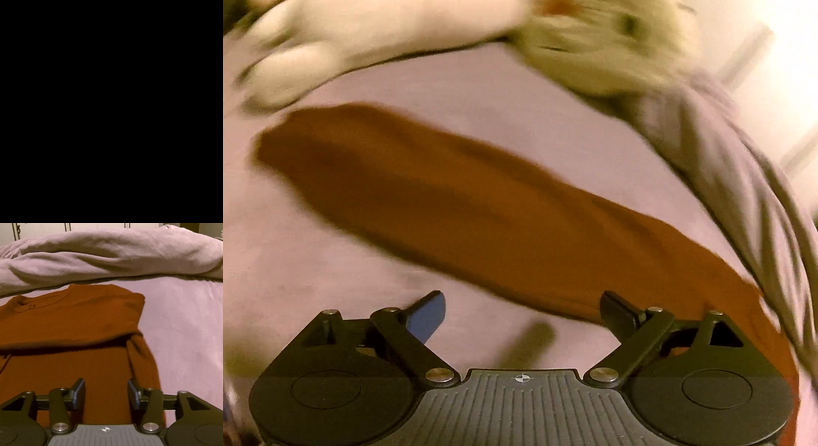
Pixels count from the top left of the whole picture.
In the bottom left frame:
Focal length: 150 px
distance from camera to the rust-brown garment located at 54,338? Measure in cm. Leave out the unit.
21.1

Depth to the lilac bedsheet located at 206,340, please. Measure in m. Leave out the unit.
0.217

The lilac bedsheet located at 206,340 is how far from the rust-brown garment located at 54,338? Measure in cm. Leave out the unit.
24.2

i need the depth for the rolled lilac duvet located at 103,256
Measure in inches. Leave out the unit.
15.5

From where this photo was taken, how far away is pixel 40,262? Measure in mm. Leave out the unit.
403

